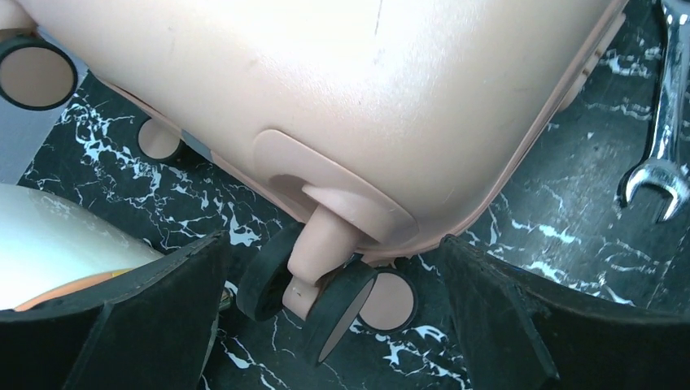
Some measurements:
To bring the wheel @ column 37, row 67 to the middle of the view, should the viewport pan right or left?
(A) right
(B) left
(B)

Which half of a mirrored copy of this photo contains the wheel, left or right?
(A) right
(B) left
(A)

